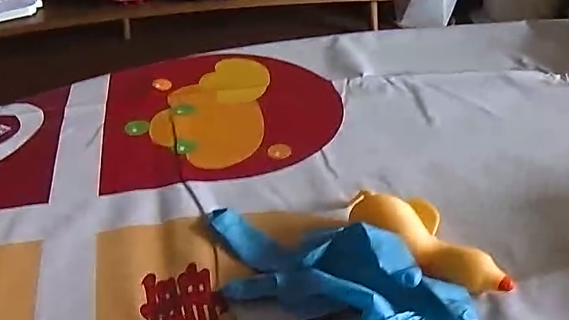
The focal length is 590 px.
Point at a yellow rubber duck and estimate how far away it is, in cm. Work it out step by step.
Location: (415, 219)
Edge pixels: (360, 191), (503, 291)
Apparent size = √((503 − 360)² + (291 − 191)²) = 174 px
Real size ≈ 10.8 cm
Distance from the camera = focal length × real size ÷ apparent size = 590 × 10.8 ÷ 174 = 36.6 cm
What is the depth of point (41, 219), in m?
0.36
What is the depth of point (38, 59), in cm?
151.6
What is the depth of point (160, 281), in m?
0.33
